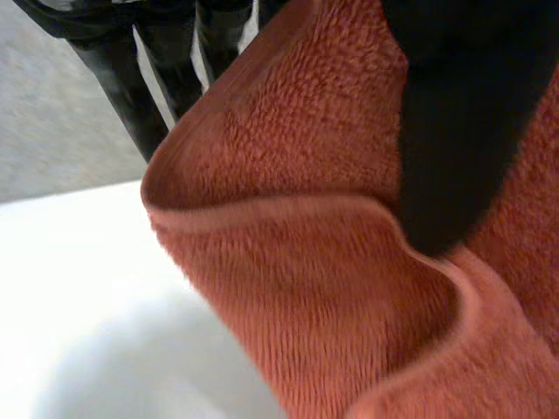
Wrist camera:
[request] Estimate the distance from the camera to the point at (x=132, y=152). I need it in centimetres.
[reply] Somewhere near 57.1cm.
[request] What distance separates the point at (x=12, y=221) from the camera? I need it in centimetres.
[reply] About 41.2cm.
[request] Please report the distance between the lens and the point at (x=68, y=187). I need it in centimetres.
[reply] Estimated at 53.0cm.
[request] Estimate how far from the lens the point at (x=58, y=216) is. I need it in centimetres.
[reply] Approximately 42.1cm.
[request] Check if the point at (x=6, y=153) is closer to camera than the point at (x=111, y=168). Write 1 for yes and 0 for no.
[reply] 1
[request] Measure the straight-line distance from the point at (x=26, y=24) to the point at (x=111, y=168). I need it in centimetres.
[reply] I get 21.8cm.
